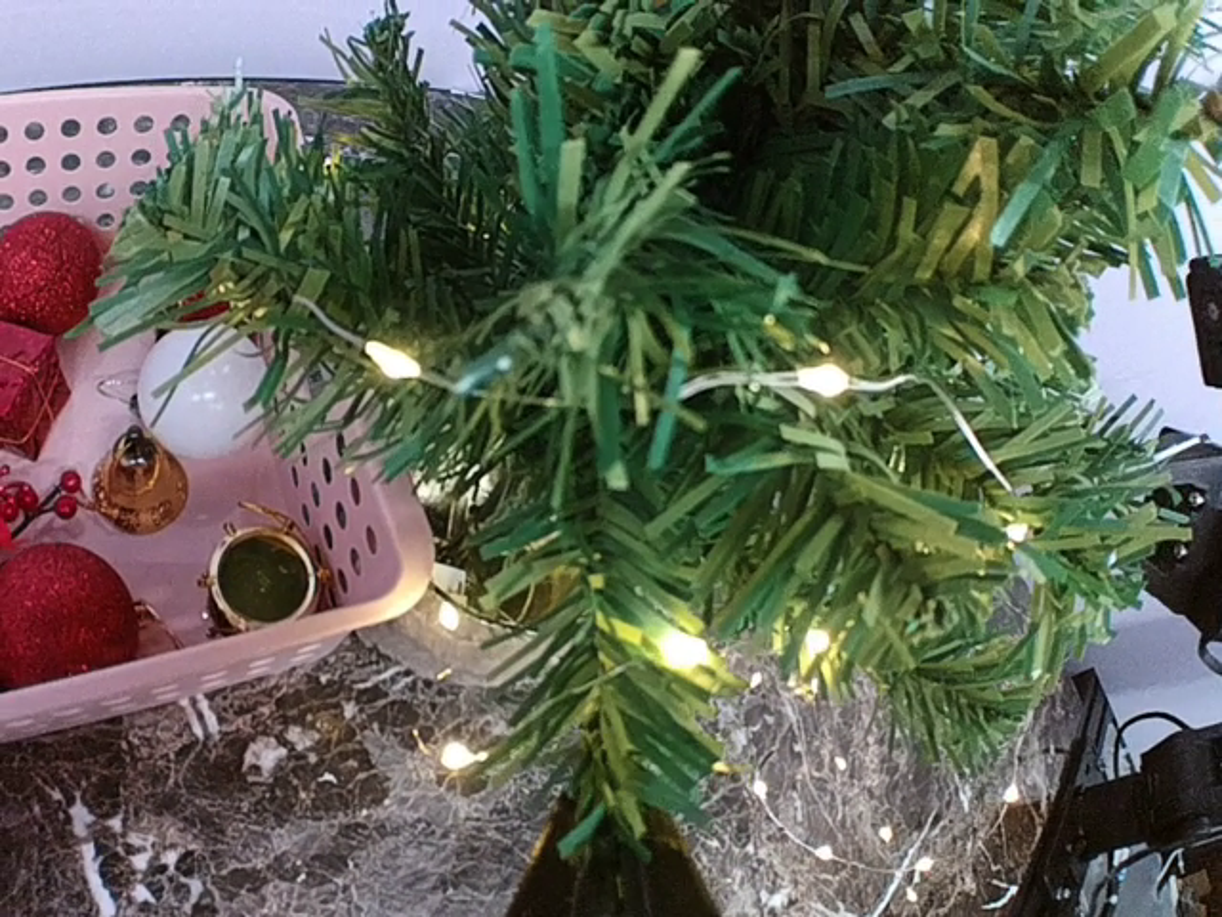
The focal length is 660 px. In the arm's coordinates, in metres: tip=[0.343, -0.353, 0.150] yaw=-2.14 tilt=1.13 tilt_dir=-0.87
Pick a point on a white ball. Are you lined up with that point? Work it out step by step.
White ball: at (201, 419)
Spot straight below the gripper: (393, 832)
Offset right in the picture ≈ -0.093 m
Offset up in the picture ≈ 0.112 m
Picture right, in the arm's axes = (cos(yaw), sin(yaw)) = (cos(-2.14), sin(-2.14)) = (-0.539, -0.842)
Picture up, in the arm's axes = (-sin(yaw), cos(yaw)) = (0.842, -0.539)
Move = offset right × picture right + offset up × picture up = -0.093 × (-0.539, -0.842) + 0.112 × (0.842, -0.539) = (0.144, 0.018) m
Goal = tip + move = (0.343, -0.353) + (0.144, 0.018) = (0.487, -0.335) m
Distance to move = √(0.144² + 0.018²) = 0.145 m
Lined up (within 0.02 m)? 0.145 ≥ 0.02, so no
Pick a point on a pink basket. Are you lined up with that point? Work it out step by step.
Pink basket: at (83, 151)
Spot straight below the gripper: (393, 832)
Offset right in the picture ≈ -0.186 m
Offset up in the picture ≈ 0.190 m
Picture right, in the arm's axes = (cos(yaw), sin(yaw)) = (cos(-2.14), sin(-2.14)) = (-0.539, -0.842)
Picture up, in the arm's axes = (-sin(yaw), cos(yaw)) = (0.842, -0.539)
Move = offset right × picture right + offset up × picture up = -0.186 × (-0.539, -0.842) + 0.190 × (0.842, -0.539) = (0.260, 0.054) m
Goal = tip + move = (0.343, -0.353) + (0.260, 0.054) = (0.603, -0.299) m
Distance to move = √(0.260² + 0.054²) = 0.266 m
Lined up (within 0.02 m)? 0.266 ≥ 0.02, so no
